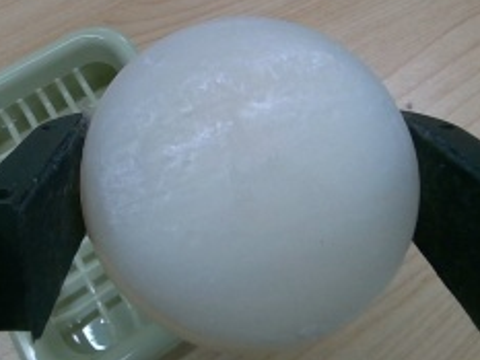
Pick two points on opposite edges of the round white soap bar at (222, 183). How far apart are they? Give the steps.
Actual size ~ 5.9 cm
Opposite edges: (83, 183), (417, 183)
Size in the image = 417 - 83 = 334 px
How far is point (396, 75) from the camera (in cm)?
20.7
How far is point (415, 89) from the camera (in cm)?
20.4
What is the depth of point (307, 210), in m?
0.07
